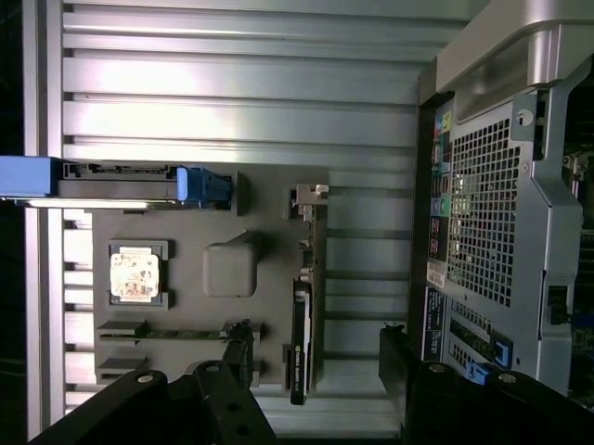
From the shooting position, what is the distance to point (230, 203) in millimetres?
300

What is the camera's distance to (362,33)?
332 mm

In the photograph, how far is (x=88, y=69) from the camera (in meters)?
0.336

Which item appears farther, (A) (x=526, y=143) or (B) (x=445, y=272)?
(B) (x=445, y=272)

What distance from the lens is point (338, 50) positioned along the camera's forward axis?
33.3cm

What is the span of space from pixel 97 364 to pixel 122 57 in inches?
11.43

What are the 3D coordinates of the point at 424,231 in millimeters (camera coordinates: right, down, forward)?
(116, 4, 330)

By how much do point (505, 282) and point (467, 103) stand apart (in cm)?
14.1

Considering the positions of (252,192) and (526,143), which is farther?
(252,192)

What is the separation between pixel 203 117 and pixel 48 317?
0.801 feet

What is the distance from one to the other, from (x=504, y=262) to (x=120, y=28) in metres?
0.371

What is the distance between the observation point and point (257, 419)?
7.8 centimetres

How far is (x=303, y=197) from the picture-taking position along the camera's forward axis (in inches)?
8.64

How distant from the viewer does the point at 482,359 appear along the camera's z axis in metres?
0.248

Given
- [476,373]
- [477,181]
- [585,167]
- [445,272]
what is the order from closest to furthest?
[476,373] → [477,181] → [445,272] → [585,167]

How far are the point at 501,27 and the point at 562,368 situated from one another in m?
0.183

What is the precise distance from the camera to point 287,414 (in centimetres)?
35.6

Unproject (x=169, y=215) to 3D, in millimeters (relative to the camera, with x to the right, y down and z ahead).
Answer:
(-117, -11, 338)

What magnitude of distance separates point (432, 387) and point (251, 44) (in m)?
0.328

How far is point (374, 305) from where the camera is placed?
35.1 centimetres

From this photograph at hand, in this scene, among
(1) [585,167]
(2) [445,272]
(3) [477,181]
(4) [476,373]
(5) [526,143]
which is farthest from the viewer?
(1) [585,167]

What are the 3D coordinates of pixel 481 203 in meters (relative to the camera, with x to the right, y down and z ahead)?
(0.124, -0.016, 0.244)
